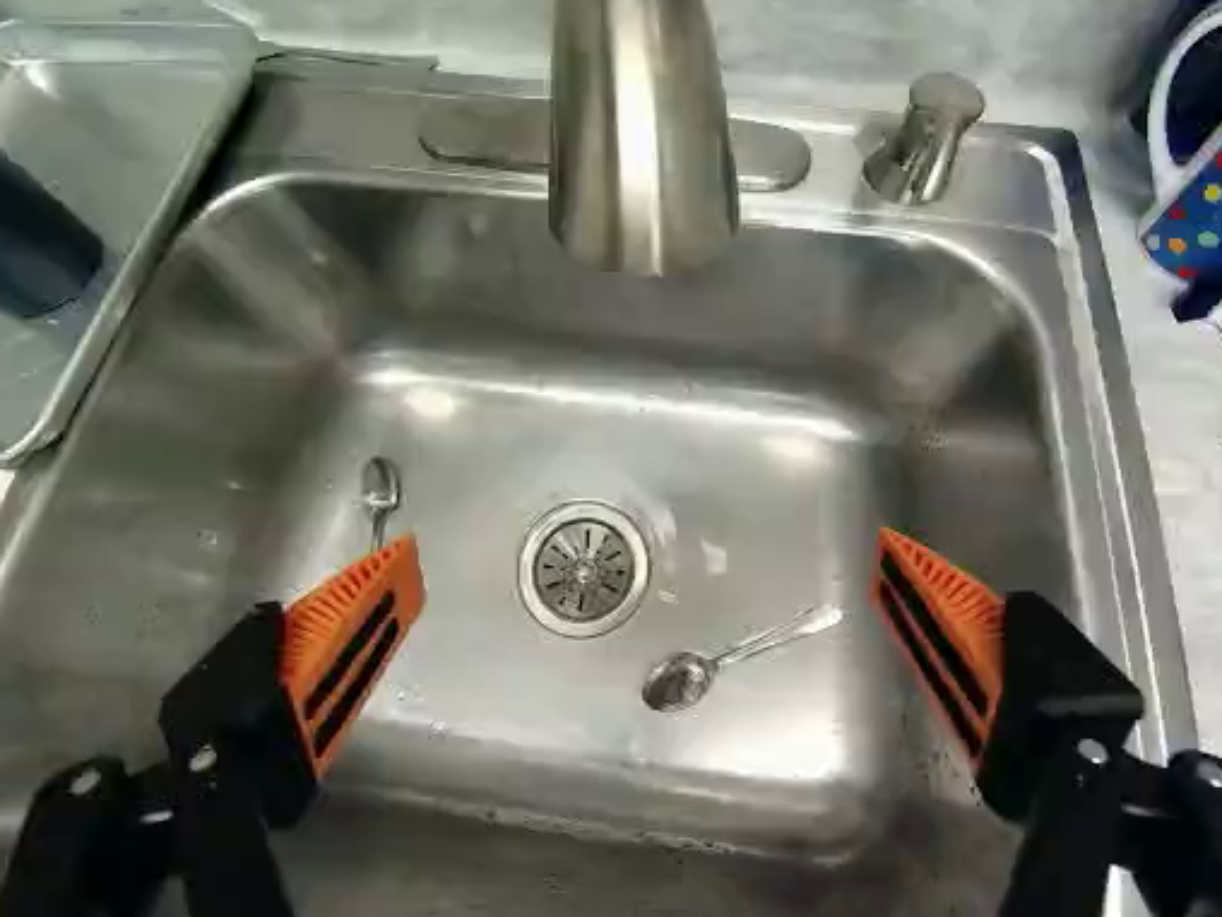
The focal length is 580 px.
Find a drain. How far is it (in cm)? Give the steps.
Pixel: (585, 569)
Endpoints: (584, 501), (584, 636)
Apparent size = 636 - 501 = 135 px
Real size ≈ 11.2 cm
Depth = focal length · real size / apparent size = 580 · 11.2 / 135 = 48.1 cm
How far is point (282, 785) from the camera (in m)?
0.115
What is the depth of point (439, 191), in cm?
38.2
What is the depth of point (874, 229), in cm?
36.5
